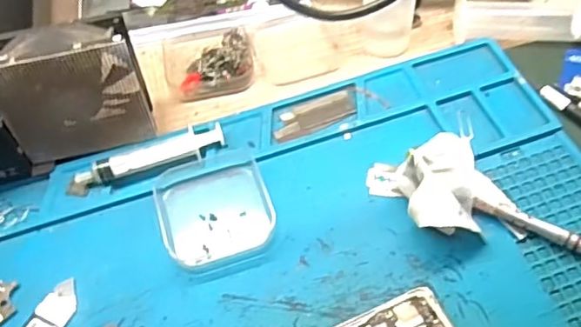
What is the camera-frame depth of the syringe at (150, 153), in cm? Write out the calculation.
Edges: (74, 184), (223, 130)
Physical span across the view: about 9.8 cm
Span in pixels = sqrt((223 - 74)^2 + (184 - 130)^2) = 158 px
Focal length: about 570 px
Depth = focal length * physical span / span in pixels = 570 * 9.8 / 158 = 35.4 cm
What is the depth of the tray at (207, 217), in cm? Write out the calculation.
Edges: (159, 228), (268, 192)
Physical span across the view: about 6.8 cm
Span in pixels = sqrt((268 - 159)^2 + (228 - 192)^2) = 115 px
Depth = focal length * physical span / span in pixels = 570 * 6.8 / 115 = 33.7 cm
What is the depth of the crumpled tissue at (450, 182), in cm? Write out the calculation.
Edges: (369, 194), (473, 133)
Physical span across the view: about 6.9 cm
Span in pixels = sqrt((473 - 369)^2 + (194 - 133)^2) = 121 px
Depth = focal length * physical span / span in pixels = 570 * 6.9 / 121 = 32.5 cm
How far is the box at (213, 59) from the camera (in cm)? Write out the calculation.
Edges: (164, 72), (253, 54)
Physical span across the view: about 6.5 cm
Span in pixels = sqrt((253 - 164)^2 + (72 - 54)^2) = 91 px
Depth = focal length * physical span / span in pixels = 570 * 6.5 / 91 = 40.7 cm
